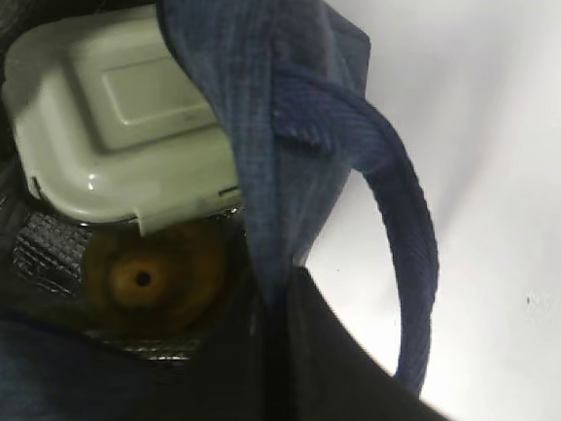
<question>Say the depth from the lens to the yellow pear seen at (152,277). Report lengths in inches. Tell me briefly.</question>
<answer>About 7.7 inches.</answer>
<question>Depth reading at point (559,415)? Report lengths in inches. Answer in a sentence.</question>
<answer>I'd estimate 10.1 inches.</answer>
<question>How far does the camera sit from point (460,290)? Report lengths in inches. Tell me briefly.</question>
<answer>Somewhere near 10.5 inches.</answer>
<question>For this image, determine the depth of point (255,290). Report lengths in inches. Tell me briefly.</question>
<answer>Approximately 4.0 inches.</answer>
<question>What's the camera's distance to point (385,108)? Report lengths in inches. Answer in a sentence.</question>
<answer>I'd estimate 10.9 inches.</answer>
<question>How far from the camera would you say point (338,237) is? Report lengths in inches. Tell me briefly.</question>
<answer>Roughly 10.8 inches from the viewpoint.</answer>
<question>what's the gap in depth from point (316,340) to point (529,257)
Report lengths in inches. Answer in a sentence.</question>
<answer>The gap is 7.0 inches.</answer>
